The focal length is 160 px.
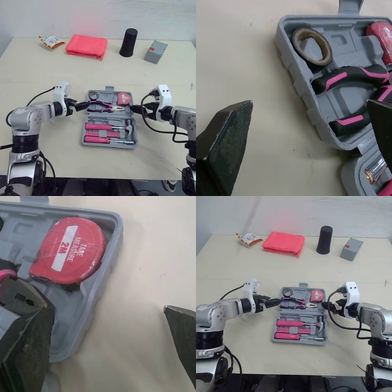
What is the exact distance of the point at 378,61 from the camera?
0.626 feet

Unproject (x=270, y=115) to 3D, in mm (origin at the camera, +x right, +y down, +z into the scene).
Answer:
(-17, 13, 121)

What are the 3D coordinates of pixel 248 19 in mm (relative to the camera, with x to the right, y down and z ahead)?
(-41, -69, 144)

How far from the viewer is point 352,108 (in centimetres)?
14.9

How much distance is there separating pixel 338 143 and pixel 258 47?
101mm

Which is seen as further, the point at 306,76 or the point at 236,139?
the point at 306,76

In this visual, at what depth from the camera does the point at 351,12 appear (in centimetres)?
18.9

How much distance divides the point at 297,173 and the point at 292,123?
36mm

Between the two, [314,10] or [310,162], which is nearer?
[310,162]

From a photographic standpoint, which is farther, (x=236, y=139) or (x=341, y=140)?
(x=341, y=140)

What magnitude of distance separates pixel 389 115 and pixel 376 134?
0.018 metres

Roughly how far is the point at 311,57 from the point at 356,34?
9.5 cm

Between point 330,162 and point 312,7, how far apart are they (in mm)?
173

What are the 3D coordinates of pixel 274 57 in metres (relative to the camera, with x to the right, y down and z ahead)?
(-0.017, -0.035, 0.141)

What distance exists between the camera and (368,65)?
0.176 meters

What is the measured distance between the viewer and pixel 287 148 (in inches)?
4.63

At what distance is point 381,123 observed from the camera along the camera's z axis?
79 mm

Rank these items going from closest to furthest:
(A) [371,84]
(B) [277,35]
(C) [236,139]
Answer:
(C) [236,139]
(B) [277,35]
(A) [371,84]

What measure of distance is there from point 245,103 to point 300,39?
3.39 inches

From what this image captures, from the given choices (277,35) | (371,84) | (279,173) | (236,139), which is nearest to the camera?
(236,139)

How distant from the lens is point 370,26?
0.206 metres

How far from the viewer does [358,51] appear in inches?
7.19

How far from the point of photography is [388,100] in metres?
0.162
